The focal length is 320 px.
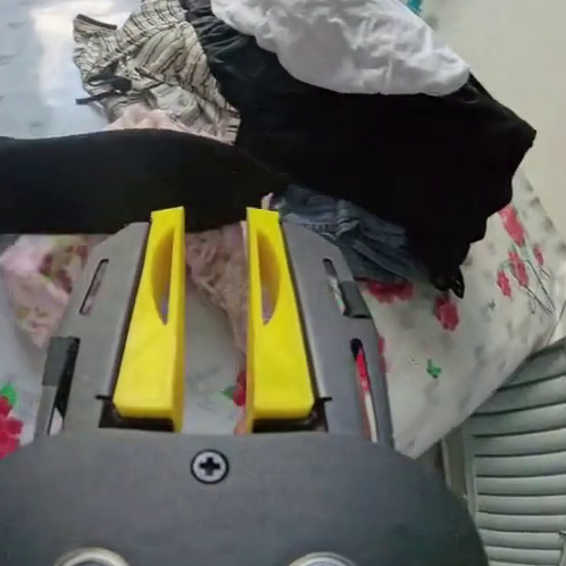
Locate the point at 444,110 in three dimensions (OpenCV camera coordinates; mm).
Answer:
(247, -227, 395)

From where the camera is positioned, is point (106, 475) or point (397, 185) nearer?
point (106, 475)

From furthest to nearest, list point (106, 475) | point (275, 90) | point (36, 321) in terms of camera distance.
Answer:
point (275, 90), point (36, 321), point (106, 475)

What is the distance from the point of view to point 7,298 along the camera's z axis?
275 millimetres

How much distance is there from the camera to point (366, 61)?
0.366 metres

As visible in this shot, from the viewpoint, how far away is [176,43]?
1.401ft

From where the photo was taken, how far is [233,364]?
40.6cm

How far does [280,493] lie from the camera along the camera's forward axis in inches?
1.89

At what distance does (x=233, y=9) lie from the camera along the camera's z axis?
16.58 inches

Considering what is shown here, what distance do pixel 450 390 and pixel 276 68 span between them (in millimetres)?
652

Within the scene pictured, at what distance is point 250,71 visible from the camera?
44.1cm

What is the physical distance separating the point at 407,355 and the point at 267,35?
0.572 metres

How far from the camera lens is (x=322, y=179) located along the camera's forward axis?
0.492 metres

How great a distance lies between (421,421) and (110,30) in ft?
3.088

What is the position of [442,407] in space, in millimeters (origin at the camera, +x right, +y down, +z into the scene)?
(305, 236, 561)

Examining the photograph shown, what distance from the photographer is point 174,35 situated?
430 mm

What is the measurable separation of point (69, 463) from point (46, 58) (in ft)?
2.217

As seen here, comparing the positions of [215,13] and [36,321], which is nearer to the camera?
[36,321]

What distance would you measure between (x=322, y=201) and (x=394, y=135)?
0.506 ft

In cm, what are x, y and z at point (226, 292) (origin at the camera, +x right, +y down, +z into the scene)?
(-6.7, 1.2, 38.3)

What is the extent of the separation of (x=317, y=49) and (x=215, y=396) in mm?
486

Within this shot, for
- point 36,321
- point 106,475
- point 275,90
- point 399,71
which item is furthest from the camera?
point 275,90

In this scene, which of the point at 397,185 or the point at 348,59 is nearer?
the point at 348,59
